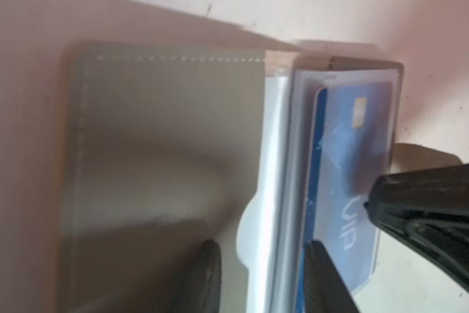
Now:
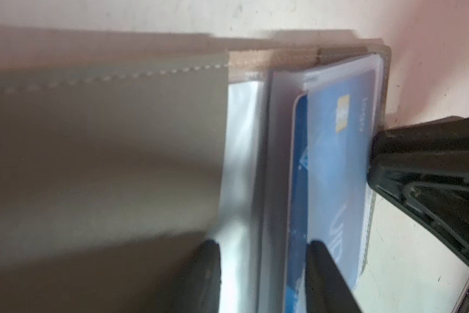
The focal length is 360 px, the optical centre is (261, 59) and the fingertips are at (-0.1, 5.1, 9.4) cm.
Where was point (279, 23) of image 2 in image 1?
[292, 35]
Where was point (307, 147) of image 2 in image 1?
[325, 133]
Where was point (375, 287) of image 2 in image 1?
[387, 290]
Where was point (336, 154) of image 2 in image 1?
[351, 145]
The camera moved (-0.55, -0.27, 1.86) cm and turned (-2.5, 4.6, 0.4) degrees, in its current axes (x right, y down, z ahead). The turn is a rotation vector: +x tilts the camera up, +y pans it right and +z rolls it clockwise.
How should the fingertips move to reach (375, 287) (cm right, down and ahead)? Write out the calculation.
In image 1: (387, 290)
Lens distortion: small
Without the rotation = (387, 290) rotated by (2.5, -4.6, -0.4) degrees = (354, 263)
Disparity in y = 263 - 287 = -24 px
Pixels from centre = 263 - 59 = 204 px
Depth = (focal length * move down - pixels from centre * move ahead) / disparity = (360 * (-0.27) - 204 * 1.86) / (-24) = (-97.2 - 379.44) / (-24) = -476.64 / (-24) = 19.9 cm
Right of the camera: about 6.3 cm
Down from the camera: about 11.8 cm
From the fingertips = (right, down, depth) - fingertips = (6.3, 11.8, 19.9) - (-0.1, 5.1, 9.4) = (6.4, 6.7, 10.5) cm
Is that point where the fingertips would close? no
